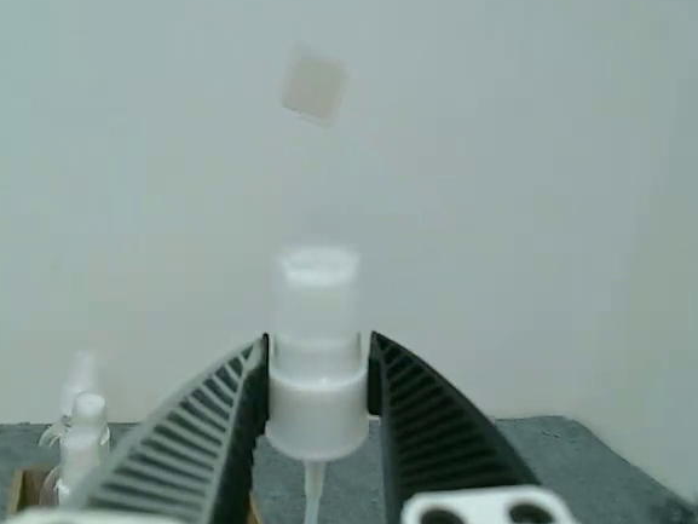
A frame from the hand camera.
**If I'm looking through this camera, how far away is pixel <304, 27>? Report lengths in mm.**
489 mm

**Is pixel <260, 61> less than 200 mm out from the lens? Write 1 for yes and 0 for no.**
0

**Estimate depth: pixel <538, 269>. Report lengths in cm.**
68.1 cm

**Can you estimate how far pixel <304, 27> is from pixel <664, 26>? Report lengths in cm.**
43.0 cm

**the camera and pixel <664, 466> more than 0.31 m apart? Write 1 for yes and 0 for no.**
1

